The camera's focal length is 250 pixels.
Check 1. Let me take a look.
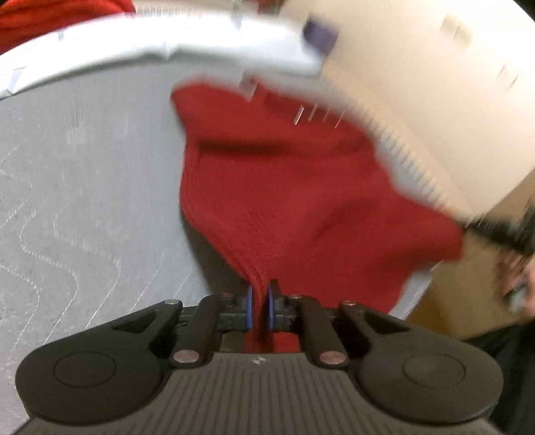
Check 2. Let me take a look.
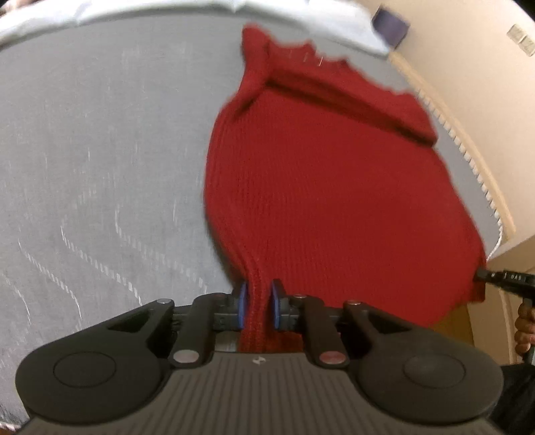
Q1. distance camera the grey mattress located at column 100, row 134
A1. about 0.222 m

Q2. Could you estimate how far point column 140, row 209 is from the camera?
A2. about 0.202 m

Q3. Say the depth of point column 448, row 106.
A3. about 0.923 m

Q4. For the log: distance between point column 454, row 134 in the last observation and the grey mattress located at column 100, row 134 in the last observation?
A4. about 0.989 m

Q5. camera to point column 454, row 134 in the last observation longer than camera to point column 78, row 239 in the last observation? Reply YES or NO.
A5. YES

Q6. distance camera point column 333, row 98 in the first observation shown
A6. about 0.903 m

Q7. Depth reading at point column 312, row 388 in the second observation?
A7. about 0.050 m

